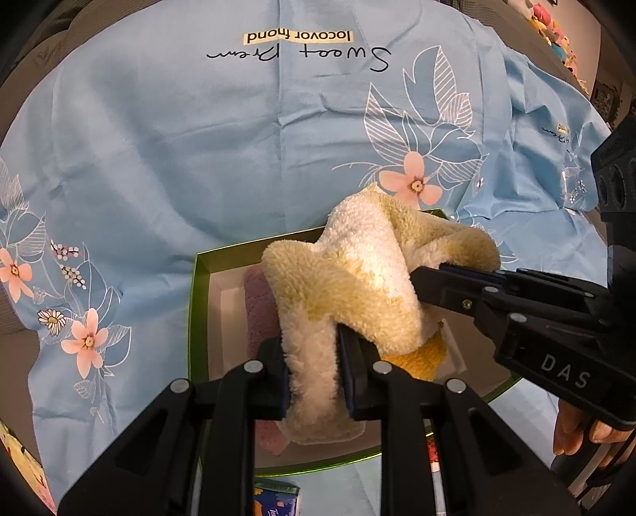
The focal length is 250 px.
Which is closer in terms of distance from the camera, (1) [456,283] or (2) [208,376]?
(1) [456,283]

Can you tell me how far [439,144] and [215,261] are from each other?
0.897 ft

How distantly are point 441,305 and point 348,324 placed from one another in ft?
0.162

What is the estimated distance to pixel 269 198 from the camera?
0.765ft

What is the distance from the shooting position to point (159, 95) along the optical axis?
0.146m

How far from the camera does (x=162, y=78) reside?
0.452ft

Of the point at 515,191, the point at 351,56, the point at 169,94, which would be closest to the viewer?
the point at 169,94

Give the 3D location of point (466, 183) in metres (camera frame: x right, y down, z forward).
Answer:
(0.195, -0.100, 0.268)

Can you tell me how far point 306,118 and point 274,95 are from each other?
37 mm

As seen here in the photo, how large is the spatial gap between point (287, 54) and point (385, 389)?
0.249 meters

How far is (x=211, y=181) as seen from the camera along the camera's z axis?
0.208 meters

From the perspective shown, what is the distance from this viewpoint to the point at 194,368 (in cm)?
15.4

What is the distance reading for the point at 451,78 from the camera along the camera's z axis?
0.615 feet

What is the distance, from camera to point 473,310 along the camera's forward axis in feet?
0.301

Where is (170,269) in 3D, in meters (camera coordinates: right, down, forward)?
(-0.181, 0.012, 0.258)

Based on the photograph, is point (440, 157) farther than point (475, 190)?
No

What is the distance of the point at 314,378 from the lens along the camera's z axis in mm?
80

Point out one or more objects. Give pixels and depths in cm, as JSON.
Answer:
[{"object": "blue sheet", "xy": [159, 159], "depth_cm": 17.9}, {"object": "yellow towel", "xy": [350, 286], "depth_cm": 10.0}, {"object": "green box", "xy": [196, 318], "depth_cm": 18.7}]
